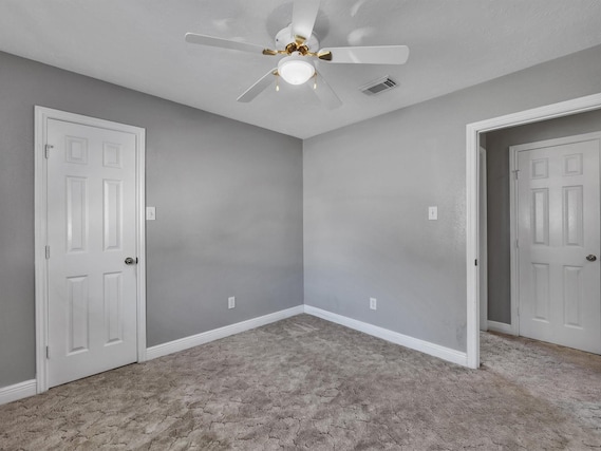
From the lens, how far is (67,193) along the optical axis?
2.18m

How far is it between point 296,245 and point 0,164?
9.73 ft

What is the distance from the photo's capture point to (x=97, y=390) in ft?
6.98

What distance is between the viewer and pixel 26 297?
2.02m

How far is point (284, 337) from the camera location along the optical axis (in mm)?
3206

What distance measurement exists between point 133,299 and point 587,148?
4473 millimetres

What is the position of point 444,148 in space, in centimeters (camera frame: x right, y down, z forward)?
(131, -71, 277)

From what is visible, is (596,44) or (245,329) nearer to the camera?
(596,44)

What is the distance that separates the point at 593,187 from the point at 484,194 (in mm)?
890

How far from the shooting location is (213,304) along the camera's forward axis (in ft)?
10.2

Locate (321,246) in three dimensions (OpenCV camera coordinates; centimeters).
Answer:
(27, 28, 388)

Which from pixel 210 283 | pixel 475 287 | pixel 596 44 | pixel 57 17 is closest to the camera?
pixel 57 17

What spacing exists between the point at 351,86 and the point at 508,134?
2119mm

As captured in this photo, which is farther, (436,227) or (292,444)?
(436,227)

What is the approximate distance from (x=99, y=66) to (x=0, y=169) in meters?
1.00

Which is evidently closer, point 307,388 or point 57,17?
point 57,17

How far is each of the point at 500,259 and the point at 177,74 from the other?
12.6 ft

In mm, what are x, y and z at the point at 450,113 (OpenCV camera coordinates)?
(1339, -1005, 2718)

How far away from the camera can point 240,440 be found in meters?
1.68

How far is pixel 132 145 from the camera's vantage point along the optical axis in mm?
2527

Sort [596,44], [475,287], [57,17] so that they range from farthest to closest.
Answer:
[475,287] > [596,44] > [57,17]

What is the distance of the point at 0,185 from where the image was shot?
1.93 meters

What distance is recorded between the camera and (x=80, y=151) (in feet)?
7.35
